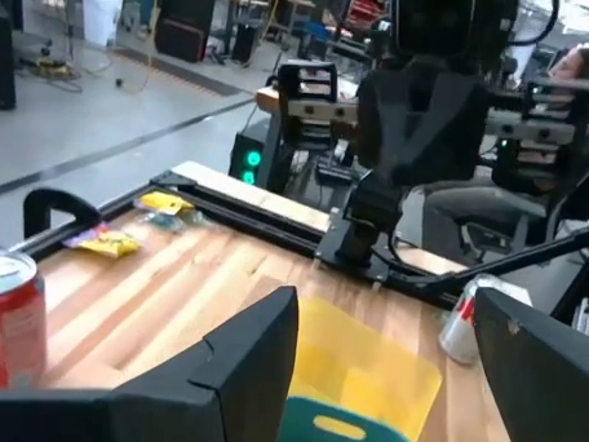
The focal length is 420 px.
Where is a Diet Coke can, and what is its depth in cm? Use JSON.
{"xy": [457, 336], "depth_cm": 58.7}
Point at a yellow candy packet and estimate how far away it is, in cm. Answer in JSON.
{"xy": [107, 241], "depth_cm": 57.0}
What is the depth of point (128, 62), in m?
4.546
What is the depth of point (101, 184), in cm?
237.9
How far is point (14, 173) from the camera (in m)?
2.207
